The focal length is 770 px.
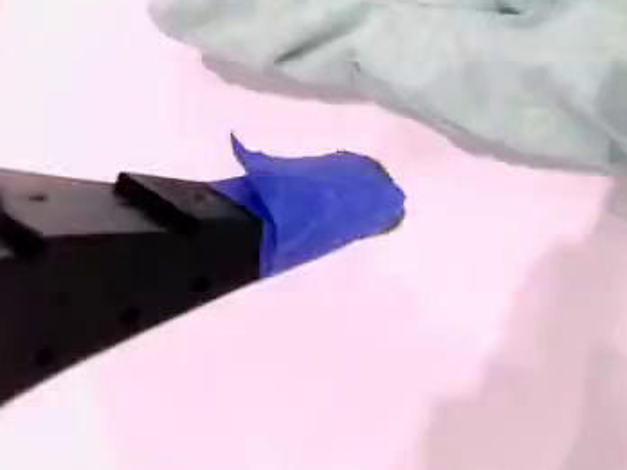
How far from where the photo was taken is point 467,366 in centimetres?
19.7

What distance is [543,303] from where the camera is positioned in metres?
0.181

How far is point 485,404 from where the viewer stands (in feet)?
0.630

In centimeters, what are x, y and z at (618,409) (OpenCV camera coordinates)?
(6.7, 4.3, 16.5)

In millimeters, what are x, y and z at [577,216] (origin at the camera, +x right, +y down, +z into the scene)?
(61, -5, 174)

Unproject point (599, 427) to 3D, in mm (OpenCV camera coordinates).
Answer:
(64, 48, 168)

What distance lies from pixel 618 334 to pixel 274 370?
11.6cm

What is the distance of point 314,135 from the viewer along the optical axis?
0.782ft

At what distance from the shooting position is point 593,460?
0.169 m

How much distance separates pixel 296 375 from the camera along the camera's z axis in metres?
0.241

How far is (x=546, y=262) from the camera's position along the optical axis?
18.0 cm

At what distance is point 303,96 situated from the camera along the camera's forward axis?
24.2cm

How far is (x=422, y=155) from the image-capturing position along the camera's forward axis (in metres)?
0.208
